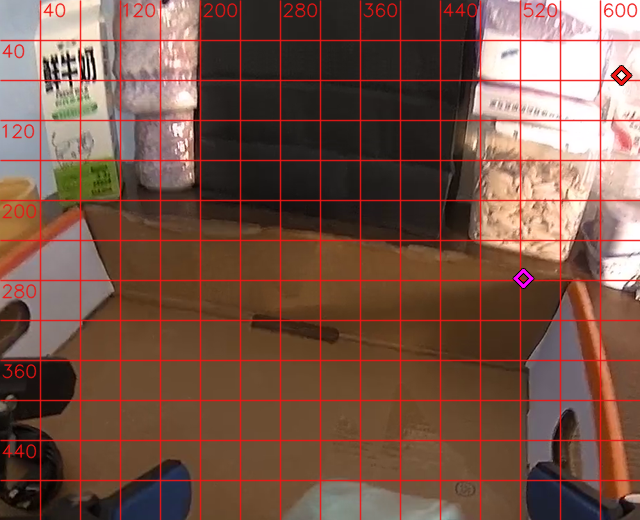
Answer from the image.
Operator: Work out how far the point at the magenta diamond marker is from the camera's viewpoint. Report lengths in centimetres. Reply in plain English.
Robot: Roughly 26.9 cm from the viewpoint.
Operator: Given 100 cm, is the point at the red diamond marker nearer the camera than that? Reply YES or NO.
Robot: YES
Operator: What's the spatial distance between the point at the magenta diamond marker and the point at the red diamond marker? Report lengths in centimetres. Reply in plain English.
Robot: About 30.0 cm.
